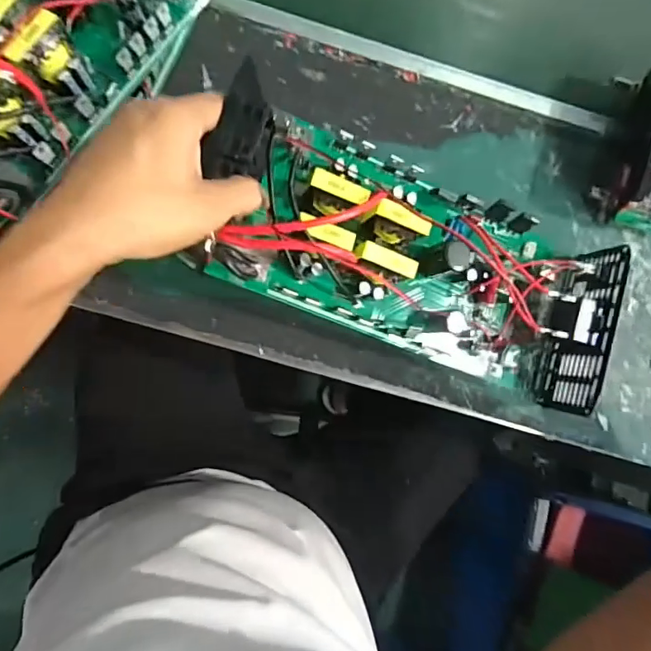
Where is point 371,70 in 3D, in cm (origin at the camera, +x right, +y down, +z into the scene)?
(4.0, -22.2, 42.8)

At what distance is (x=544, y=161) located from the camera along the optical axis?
431 millimetres

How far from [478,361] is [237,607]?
0.806 ft

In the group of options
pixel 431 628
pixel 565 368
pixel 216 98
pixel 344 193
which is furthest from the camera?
pixel 431 628

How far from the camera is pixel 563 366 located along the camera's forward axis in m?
0.41

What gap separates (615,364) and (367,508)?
1.009 ft

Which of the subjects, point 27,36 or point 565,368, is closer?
point 27,36

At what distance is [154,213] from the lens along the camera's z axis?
25.1cm

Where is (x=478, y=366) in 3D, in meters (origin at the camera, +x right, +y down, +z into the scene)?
(0.120, 0.032, 0.385)

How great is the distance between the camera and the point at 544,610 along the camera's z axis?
1.00 metres

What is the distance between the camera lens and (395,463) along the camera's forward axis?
583 millimetres

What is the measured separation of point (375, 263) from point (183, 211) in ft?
0.44

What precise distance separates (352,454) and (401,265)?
324 millimetres

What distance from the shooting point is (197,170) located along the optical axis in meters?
0.27

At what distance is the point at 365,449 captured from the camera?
0.59 meters

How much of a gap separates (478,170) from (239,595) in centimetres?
38.1

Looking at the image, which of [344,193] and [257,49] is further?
[257,49]

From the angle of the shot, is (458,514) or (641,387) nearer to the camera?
(641,387)

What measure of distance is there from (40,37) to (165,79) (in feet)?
0.35

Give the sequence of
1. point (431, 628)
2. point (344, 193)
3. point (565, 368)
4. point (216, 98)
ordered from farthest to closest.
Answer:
point (431, 628) > point (565, 368) > point (344, 193) > point (216, 98)

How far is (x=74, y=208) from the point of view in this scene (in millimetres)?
230

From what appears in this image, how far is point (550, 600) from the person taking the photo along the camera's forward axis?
1.00 meters

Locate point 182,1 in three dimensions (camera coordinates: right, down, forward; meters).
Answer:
(-0.105, -0.239, 0.362)
